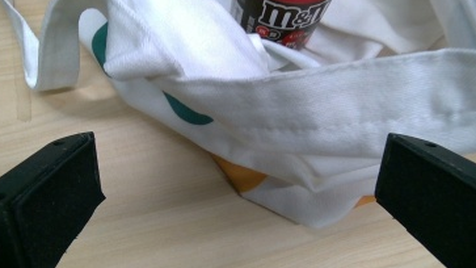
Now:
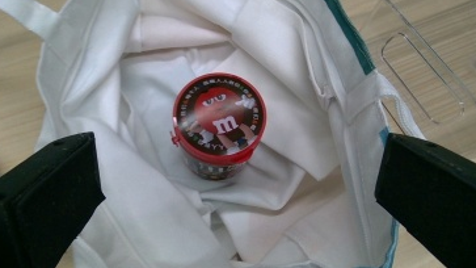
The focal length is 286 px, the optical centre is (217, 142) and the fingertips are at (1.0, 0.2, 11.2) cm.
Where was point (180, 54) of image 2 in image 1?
out of view
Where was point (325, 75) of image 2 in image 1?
out of view
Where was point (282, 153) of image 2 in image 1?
[352, 31]
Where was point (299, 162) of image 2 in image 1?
[376, 37]
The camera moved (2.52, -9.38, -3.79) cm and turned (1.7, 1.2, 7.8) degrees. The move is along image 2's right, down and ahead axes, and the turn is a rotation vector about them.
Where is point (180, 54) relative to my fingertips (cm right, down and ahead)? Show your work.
Same point in image 1: out of view, so can't triangulate
Depth by eye ≈ 29.1 cm
Right of the camera = (x - centre x) × depth / focal length = (180 - 217) × 29.1 / 286 = -3.8 cm
Down from the camera = (y - centre y) × depth / focal length = (54 - 142) × 29.1 / 286 = -9.0 cm
From the fingertips = (right, down, depth) - fingertips = (-3.8, -9.0, 29.1) - (1.0, 0.2, 11.2) = (-4.8, -9.2, 17.9) cm
Would the fingertips close on that exact spot? no
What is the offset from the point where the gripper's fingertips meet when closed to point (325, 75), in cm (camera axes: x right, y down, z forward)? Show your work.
Same point in image 1: out of view, so can't triangulate
Depth by eye ≈ 22.2 cm
Right of the camera = (x - centre x) × depth / focal length = (325 - 217) × 22.2 / 286 = 8.4 cm
Down from the camera = (y - centre y) × depth / focal length = (75 - 142) × 22.2 / 286 = -5.2 cm
From the fingertips = (right, down, depth) - fingertips = (8.4, -5.2, 22.2) - (1.0, 0.2, 11.2) = (7.4, -5.4, 11.0) cm
Would the fingertips close on that exact spot? no
